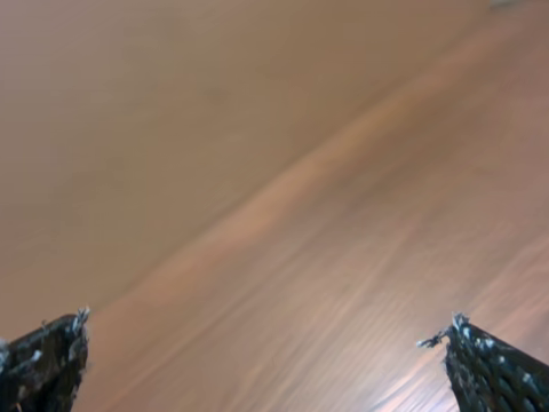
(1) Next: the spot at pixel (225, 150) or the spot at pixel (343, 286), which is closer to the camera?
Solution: The spot at pixel (343, 286)
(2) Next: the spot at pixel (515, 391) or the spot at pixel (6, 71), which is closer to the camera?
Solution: The spot at pixel (515, 391)
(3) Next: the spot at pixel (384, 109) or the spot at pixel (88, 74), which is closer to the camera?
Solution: The spot at pixel (88, 74)
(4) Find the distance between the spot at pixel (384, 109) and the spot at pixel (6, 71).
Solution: 58.8 centimetres
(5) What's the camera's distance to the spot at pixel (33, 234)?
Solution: 48.6 centimetres
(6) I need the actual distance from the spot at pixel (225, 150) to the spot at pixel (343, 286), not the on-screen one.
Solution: 27.8 centimetres
